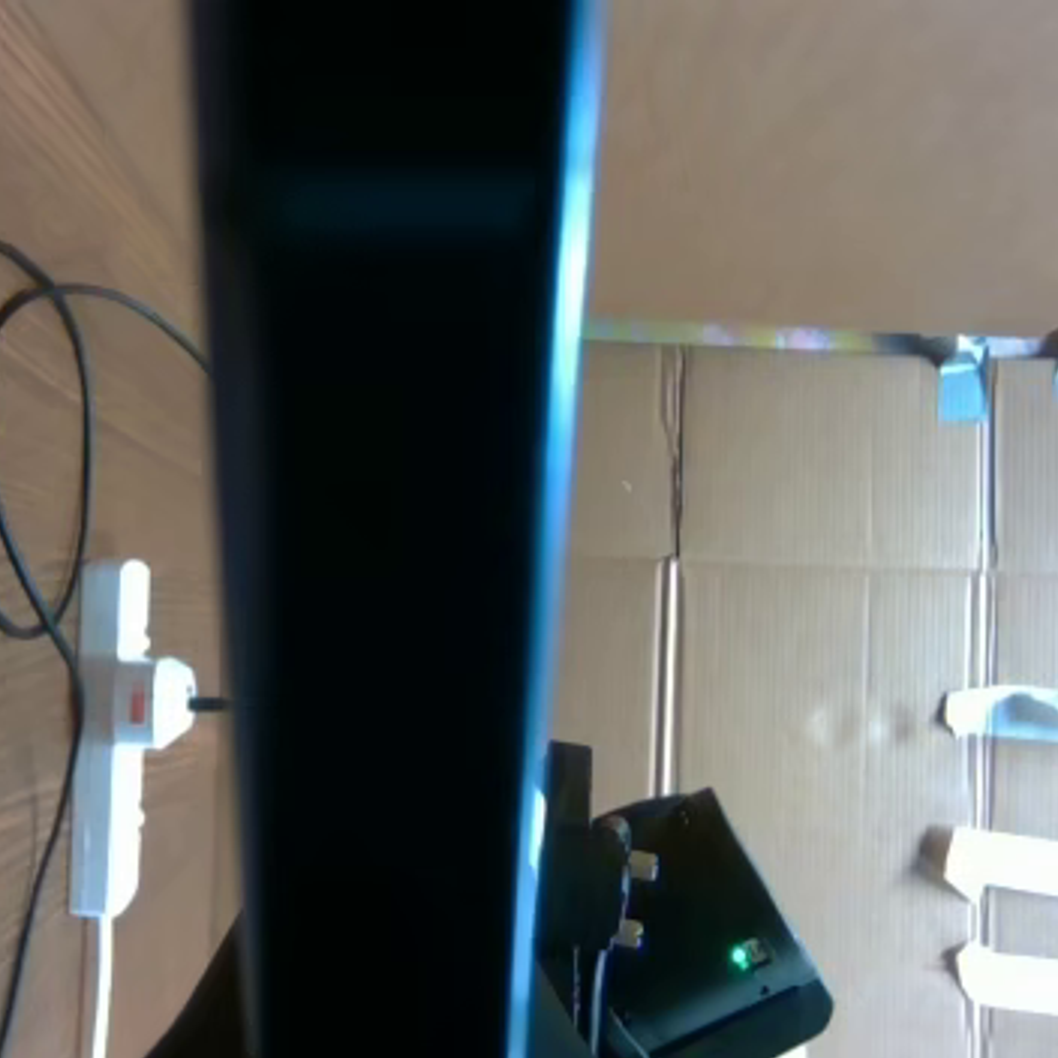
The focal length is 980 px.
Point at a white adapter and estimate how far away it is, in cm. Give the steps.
Position in the image: (139, 689)
Edge pixels: (121, 910), (142, 562)
Apparent span = sqrt((142 - 121)**2 + (910 - 562)**2) = 349 px
True span ~ 20.5 cm
Distance = focal length * true span / apparent span = 980 * 20.5 / 349 = 57.6 cm
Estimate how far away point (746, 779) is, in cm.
94.5
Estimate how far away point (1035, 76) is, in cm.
48.4
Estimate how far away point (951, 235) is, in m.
0.687
